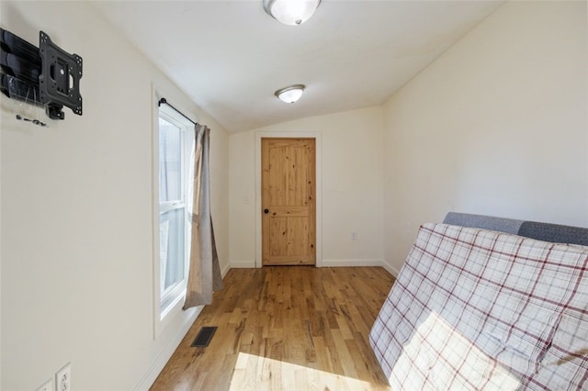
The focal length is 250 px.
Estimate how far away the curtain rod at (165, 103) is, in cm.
174.5
